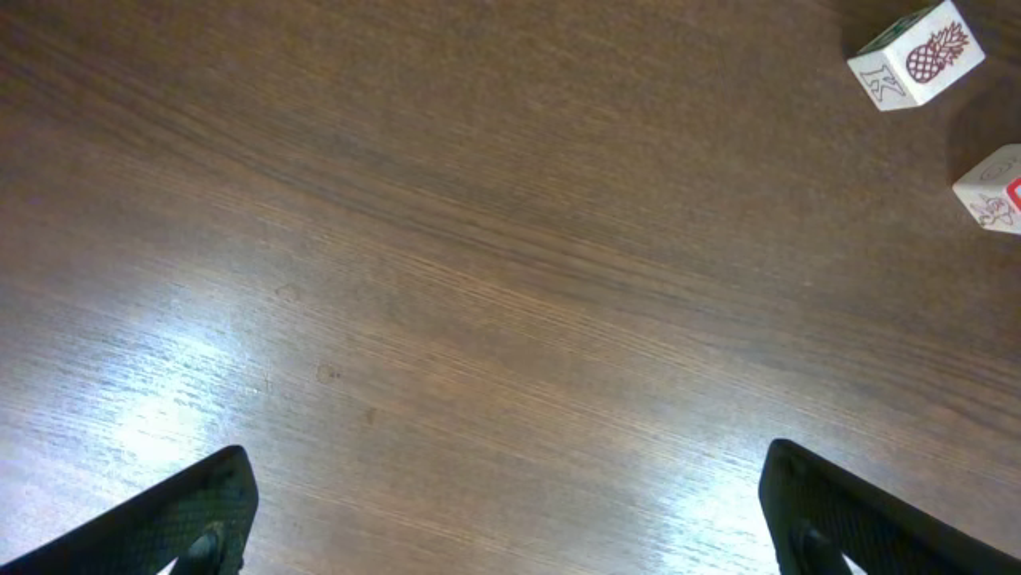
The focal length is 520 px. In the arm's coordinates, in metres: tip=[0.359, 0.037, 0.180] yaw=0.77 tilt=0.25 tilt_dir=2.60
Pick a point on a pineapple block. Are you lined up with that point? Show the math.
Pineapple block: at (919, 56)
Spot straight below the gripper: (533, 277)
Error right in the image ≈ 0.162 m
Error up in the image ≈ 0.104 m
Image right, in the arm's axes = (cos(yaw), sin(yaw)) = (cos(0.77), sin(0.77)) = (0.718, 0.696)
Image up, in the arm's axes = (-sin(yaw), cos(yaw)) = (-0.696, 0.718)
Move = error right × image right + error up × image up = 0.162 × (0.718, 0.696) + 0.104 × (-0.696, 0.718) = (0.044, 0.187) m
Target = tip + move = (0.359, 0.037) + (0.044, 0.187) = (0.403, 0.224) m
Distance to move = √(0.044² + 0.187²) = 0.192 m
Lined up (within 0.02 m)? 0.192 ≥ 0.02, so no
